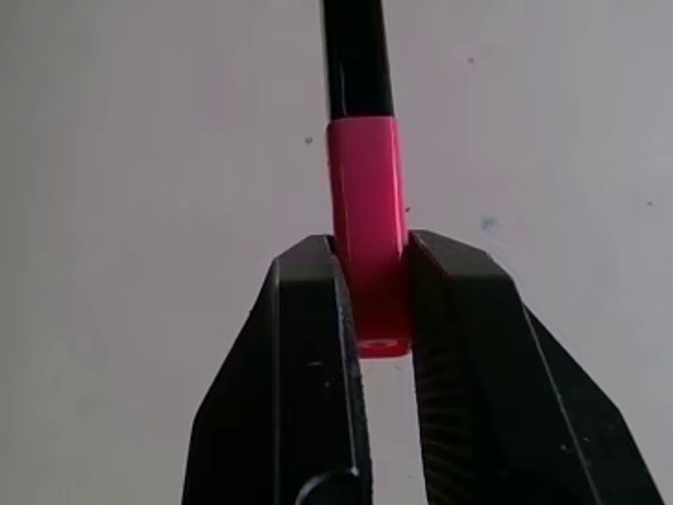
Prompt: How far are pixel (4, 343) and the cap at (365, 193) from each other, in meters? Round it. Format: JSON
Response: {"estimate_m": 0.11}

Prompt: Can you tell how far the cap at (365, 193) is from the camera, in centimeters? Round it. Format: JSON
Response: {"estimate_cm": 10}

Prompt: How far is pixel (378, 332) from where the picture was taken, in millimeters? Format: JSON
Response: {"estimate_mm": 98}

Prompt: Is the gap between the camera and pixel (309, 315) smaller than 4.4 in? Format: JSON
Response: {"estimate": true}

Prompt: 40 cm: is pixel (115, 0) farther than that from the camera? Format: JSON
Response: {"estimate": false}

